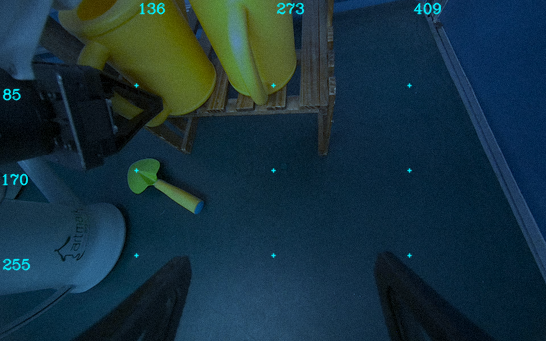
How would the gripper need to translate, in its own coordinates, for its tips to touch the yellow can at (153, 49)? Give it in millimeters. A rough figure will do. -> Left: 115 mm, then up: 96 mm, then forward: 142 mm
